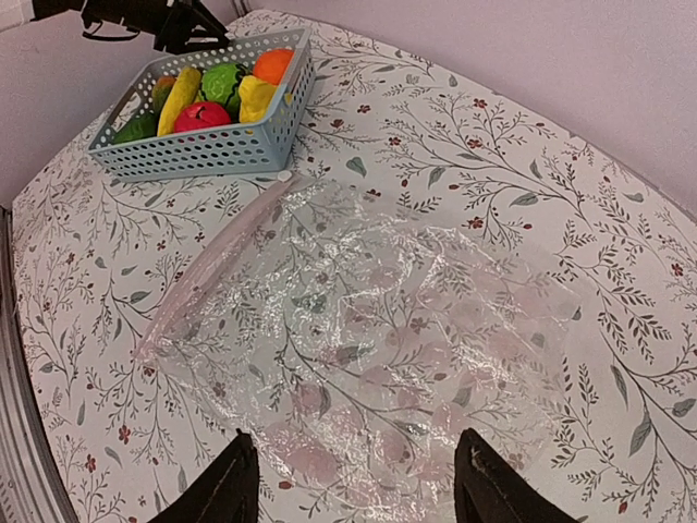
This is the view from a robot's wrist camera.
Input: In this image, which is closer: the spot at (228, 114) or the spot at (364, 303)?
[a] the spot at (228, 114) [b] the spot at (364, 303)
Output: b
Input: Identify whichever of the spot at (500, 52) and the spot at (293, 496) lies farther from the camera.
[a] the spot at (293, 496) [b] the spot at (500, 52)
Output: b
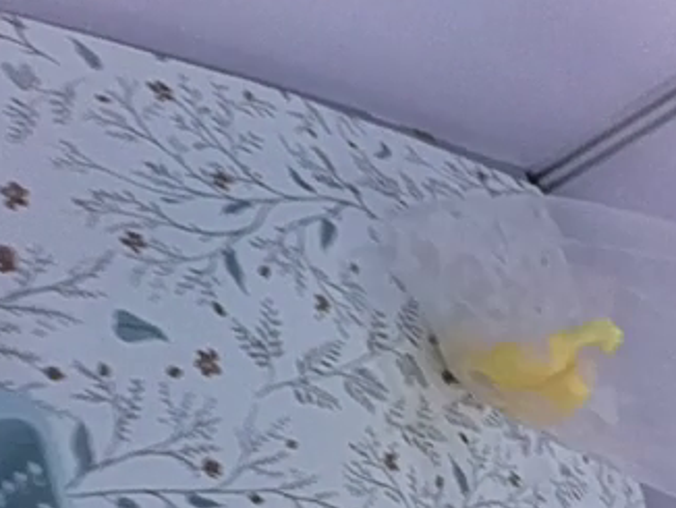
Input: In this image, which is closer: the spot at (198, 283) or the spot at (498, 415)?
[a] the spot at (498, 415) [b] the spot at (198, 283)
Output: b
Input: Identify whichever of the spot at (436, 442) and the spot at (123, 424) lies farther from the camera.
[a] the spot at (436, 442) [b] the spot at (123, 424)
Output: a
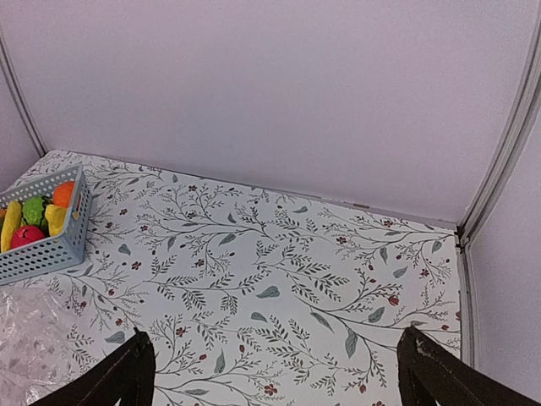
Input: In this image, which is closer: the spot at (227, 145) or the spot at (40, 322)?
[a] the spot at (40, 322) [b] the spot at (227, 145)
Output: a
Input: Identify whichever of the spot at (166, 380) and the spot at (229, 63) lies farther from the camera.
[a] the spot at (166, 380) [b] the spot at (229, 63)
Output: b
